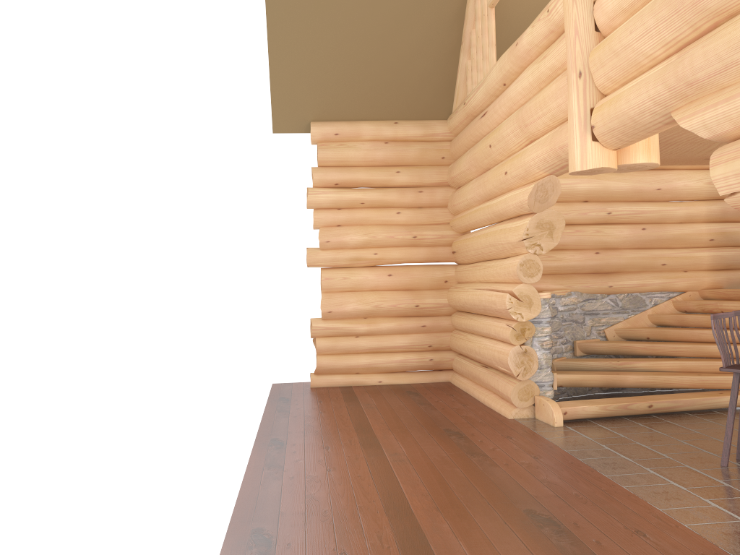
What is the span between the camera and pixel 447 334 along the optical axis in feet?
35.4

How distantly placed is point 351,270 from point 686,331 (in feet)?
16.7

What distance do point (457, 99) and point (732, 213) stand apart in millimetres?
4475

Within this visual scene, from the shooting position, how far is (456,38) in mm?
9943

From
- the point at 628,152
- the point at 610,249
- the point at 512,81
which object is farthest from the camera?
the point at 610,249

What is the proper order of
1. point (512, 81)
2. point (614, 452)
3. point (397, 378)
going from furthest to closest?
point (397, 378) > point (512, 81) > point (614, 452)

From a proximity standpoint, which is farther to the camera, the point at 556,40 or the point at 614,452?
the point at 556,40

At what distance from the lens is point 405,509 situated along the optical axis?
4731 mm

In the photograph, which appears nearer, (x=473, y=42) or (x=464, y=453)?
(x=464, y=453)

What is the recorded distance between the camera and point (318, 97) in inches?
407

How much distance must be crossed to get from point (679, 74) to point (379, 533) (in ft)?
11.8

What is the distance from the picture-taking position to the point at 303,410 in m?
8.61

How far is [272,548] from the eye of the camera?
13.5 feet

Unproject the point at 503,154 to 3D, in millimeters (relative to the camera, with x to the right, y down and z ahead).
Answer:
(1672, -1545, 8036)

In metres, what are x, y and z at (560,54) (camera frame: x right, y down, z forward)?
(1.83, -2.14, 6.15)

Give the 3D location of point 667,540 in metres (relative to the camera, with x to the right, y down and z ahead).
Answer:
(1.88, 1.66, 4.05)

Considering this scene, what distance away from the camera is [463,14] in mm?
9722

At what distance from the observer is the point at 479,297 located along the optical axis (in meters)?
8.69

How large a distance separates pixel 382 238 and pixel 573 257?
3.10m

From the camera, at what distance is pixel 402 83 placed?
1031 centimetres

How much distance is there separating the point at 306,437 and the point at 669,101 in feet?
16.0

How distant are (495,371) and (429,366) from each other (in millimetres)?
2124

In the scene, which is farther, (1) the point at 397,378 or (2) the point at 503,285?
(1) the point at 397,378
